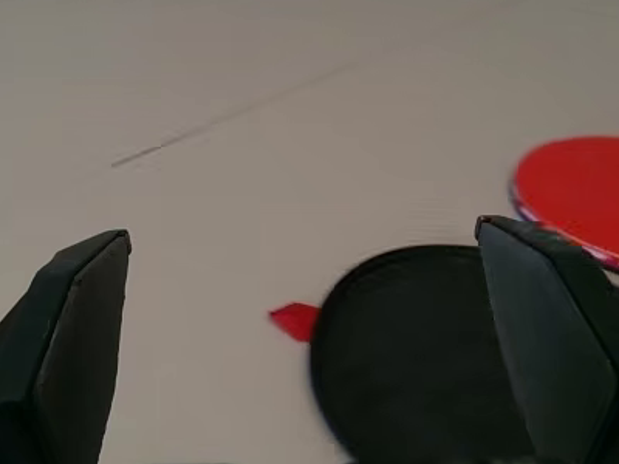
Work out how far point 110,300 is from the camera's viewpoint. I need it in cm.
10.8
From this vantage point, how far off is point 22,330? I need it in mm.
84
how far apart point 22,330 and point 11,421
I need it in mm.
14
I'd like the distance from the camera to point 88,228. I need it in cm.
41.4
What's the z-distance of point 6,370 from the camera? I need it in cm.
7.7
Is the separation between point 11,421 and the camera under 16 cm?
yes
